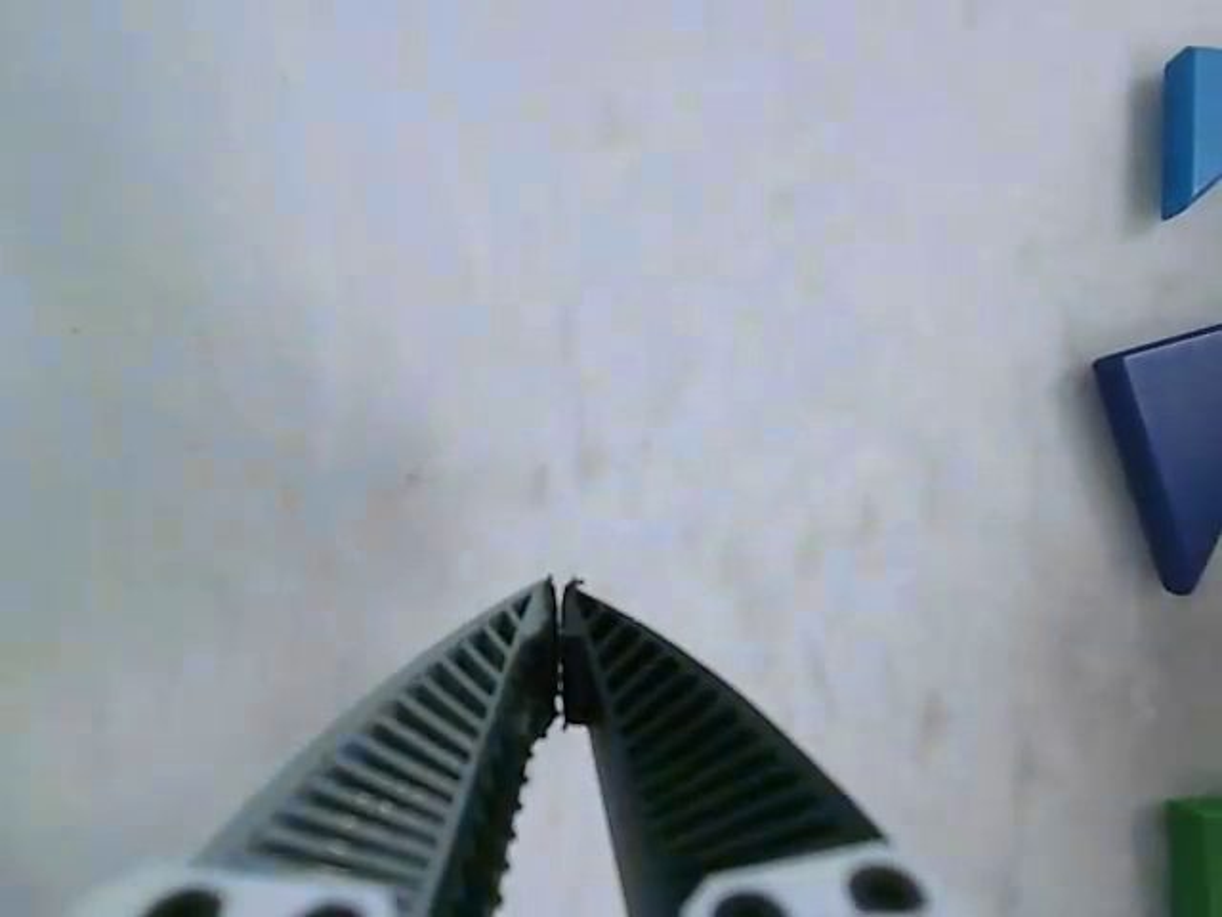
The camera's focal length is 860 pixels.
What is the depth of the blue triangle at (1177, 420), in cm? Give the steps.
Physical size: about 4.0 cm
Edges: (1156, 344), (1214, 549)
Size in the image = sqrt((1214 - 1156)^2 + (549 - 344)^2) = 213 px
Depth = focal length * physical size / size in the image = 860 * 4.0 / 213 = 16.2 cm
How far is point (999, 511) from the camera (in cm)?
16.9
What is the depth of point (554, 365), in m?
0.169
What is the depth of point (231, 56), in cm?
17.4
